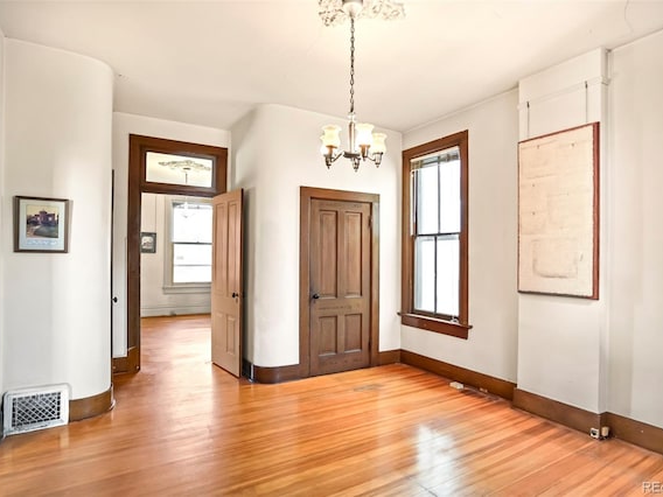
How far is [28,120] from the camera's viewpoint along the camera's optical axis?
348cm

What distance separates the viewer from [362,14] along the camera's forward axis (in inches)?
113

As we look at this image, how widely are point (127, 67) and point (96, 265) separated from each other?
187 cm

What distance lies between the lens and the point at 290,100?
4654 mm

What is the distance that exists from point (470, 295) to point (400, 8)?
307 cm

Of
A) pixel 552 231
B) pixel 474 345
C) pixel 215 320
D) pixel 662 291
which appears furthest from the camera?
pixel 215 320

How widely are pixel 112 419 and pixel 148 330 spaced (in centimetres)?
472

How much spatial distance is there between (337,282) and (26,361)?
3.17 metres

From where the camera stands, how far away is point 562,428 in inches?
135

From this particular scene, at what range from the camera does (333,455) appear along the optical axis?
9.76 ft

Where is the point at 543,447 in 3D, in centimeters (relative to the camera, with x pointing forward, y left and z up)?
(308, -163, -153)

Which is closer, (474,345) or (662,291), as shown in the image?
(662,291)

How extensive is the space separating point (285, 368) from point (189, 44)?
3.45 m

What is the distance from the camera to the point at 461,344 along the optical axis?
15.5 feet

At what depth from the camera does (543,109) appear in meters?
3.71

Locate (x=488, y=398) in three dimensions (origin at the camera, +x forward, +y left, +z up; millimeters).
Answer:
(4188, -1635, -1560)

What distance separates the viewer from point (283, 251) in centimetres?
481

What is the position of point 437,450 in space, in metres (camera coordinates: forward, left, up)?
(3.03, -0.79, -1.52)

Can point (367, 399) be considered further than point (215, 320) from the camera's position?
No

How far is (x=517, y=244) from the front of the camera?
159 inches

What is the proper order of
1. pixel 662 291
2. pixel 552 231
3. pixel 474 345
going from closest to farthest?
pixel 662 291, pixel 552 231, pixel 474 345

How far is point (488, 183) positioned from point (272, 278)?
8.71 ft

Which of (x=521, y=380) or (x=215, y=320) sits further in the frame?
(x=215, y=320)
